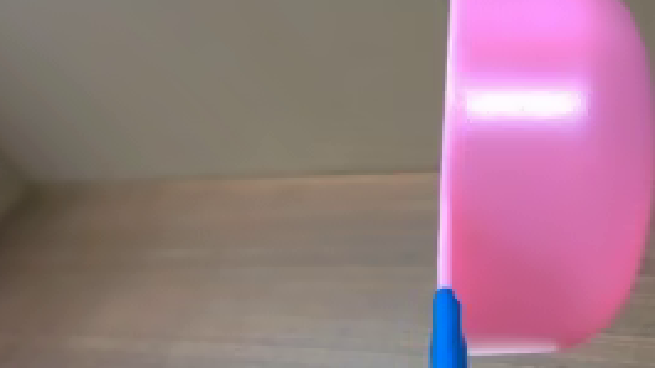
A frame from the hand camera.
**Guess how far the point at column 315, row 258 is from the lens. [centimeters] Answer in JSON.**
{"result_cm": 64.3}

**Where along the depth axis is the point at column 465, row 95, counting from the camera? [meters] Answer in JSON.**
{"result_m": 0.115}

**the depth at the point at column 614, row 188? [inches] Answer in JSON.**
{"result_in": 4.4}

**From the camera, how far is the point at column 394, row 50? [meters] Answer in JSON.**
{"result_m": 0.564}

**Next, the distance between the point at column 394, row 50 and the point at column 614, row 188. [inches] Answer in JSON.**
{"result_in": 18.2}

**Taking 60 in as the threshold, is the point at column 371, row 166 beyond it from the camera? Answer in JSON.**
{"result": false}

